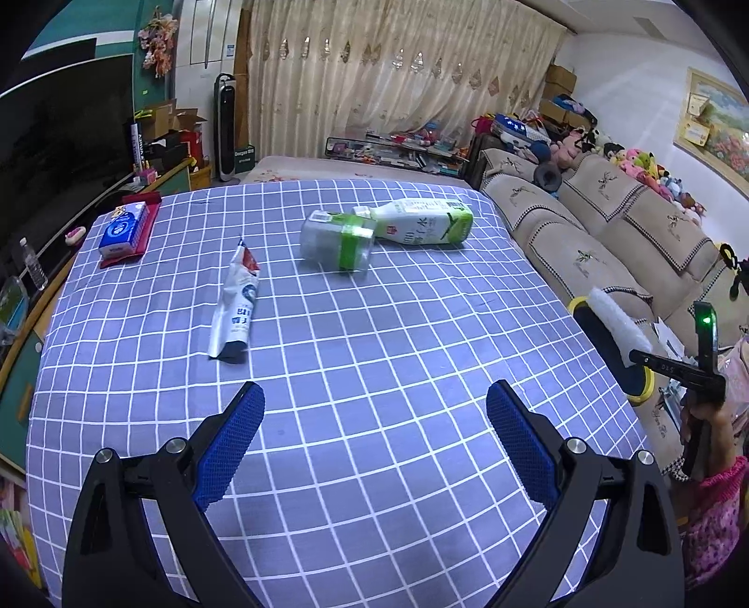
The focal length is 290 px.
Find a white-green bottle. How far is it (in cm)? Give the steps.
Location: (422, 227)
Edge pixels: (412, 245), (413, 197)
Apparent span = √((413 − 412)² + (245 − 197)²) = 48 px
Physical span ≈ 5.8 cm
Depth = focal length × physical span ÷ apparent span = 290 × 5.8 ÷ 48 = 35.0 cm
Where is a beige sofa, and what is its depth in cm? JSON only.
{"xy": [609, 239], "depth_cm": 131.0}
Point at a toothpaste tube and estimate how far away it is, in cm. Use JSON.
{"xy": [237, 307], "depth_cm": 20.1}
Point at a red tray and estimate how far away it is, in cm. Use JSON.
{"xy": [147, 228], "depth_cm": 27.4}
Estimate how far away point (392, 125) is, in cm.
233.9
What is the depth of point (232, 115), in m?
1.645
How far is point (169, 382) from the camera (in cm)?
17.0
